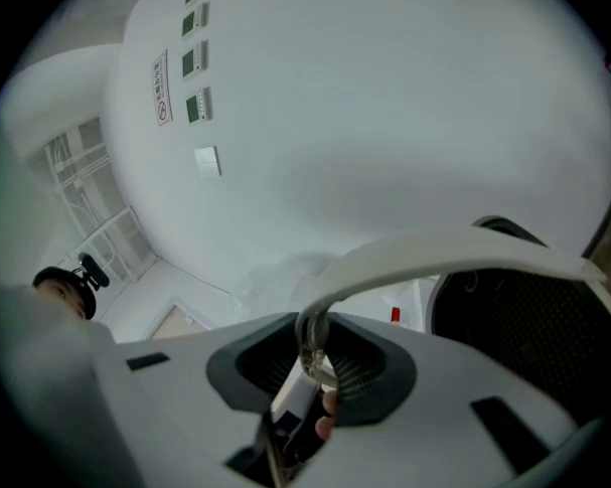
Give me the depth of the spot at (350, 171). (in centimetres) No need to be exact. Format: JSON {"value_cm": 25}
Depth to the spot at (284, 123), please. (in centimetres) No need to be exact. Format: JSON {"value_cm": 23}
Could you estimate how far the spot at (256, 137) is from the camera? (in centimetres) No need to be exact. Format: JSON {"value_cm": 26}
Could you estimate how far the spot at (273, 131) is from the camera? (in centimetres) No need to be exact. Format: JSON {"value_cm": 25}
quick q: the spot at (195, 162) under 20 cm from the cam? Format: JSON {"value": false}
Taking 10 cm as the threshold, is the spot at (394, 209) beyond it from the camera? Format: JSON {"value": true}
